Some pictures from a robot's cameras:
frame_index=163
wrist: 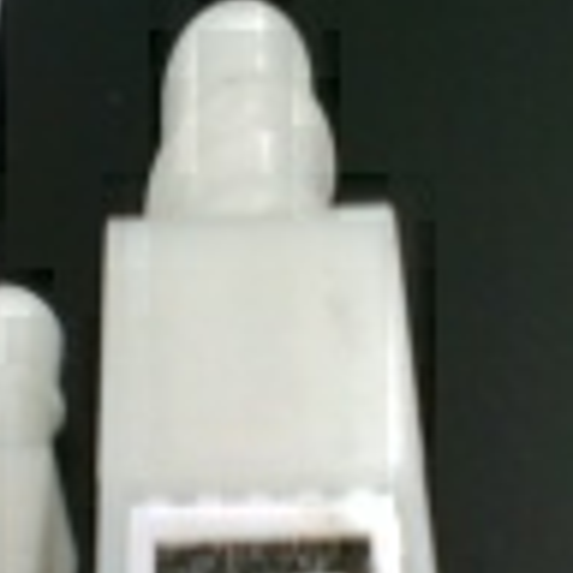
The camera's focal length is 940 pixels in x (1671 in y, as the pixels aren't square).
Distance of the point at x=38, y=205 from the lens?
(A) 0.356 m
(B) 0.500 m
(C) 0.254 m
C
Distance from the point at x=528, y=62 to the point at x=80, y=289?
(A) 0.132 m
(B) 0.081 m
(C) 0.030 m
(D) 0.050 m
A
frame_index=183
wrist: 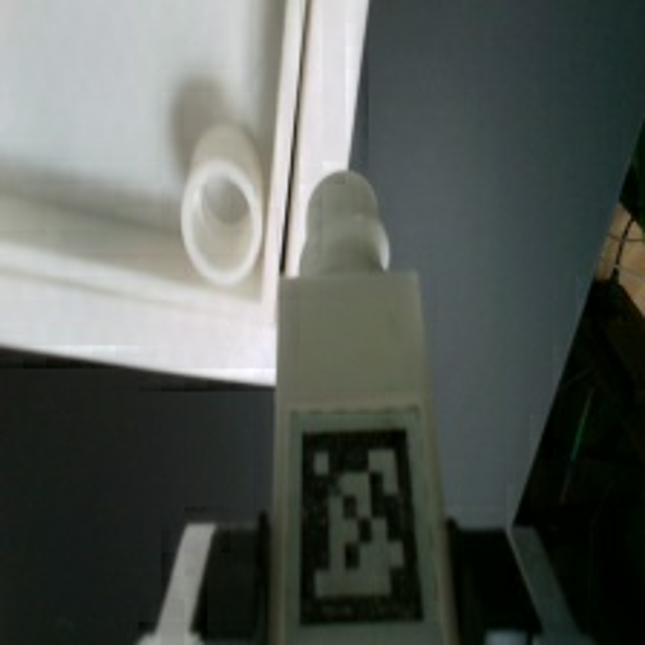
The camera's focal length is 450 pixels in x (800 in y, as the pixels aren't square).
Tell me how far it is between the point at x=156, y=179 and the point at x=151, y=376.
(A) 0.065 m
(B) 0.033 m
A
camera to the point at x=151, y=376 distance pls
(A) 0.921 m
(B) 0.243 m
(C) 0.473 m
B
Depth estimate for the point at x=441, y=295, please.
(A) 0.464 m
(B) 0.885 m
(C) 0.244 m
C
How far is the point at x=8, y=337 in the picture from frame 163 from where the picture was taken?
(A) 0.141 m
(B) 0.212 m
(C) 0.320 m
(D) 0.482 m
B
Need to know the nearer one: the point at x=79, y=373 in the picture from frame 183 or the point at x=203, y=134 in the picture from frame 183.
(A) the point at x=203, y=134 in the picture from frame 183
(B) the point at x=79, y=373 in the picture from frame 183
A
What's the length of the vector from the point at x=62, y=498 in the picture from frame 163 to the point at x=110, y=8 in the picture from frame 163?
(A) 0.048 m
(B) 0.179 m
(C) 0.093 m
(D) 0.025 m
C
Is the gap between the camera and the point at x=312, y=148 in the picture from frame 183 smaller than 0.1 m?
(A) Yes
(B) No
B
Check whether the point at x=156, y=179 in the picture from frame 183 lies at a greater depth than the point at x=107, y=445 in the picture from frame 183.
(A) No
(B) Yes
A
